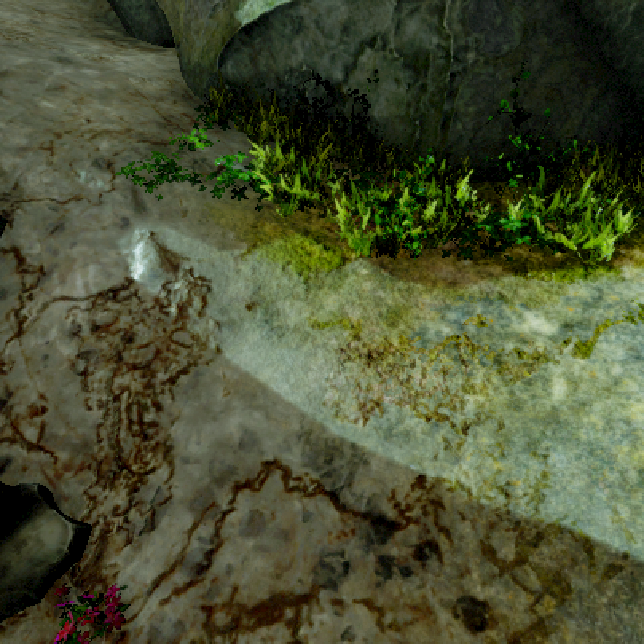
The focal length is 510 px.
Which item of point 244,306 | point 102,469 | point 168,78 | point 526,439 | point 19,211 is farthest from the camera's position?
point 168,78

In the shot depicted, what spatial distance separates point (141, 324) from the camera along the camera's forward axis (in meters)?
4.68

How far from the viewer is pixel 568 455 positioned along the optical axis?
3280 mm

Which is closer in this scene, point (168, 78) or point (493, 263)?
point (493, 263)

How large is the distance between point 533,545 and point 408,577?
780 mm

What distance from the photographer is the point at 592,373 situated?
3.67 meters

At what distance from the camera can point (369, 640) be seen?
2884mm

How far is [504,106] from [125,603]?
17.5 feet

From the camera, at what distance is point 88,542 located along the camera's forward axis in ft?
11.9

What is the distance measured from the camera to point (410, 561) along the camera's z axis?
10.2 feet

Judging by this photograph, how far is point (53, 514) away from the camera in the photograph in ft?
11.8

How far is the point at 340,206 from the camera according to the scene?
540 centimetres

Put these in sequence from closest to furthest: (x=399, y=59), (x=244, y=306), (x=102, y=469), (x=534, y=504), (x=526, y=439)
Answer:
1. (x=534, y=504)
2. (x=526, y=439)
3. (x=102, y=469)
4. (x=244, y=306)
5. (x=399, y=59)

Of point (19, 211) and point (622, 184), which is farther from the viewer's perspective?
point (19, 211)

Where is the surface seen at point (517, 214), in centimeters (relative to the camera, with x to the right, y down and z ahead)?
(208, -114, 519)

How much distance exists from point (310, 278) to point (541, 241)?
2.20 m

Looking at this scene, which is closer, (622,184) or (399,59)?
(622,184)

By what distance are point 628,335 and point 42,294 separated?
5.13 meters

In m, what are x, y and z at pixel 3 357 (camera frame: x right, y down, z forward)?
(-2.67, 0.31, 4.70)

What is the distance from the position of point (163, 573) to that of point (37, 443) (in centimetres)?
155

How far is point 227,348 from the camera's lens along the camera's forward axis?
442cm

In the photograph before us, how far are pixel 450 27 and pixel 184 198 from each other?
3459mm

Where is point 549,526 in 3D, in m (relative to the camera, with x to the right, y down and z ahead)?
(1.41, 1.27, 3.01)
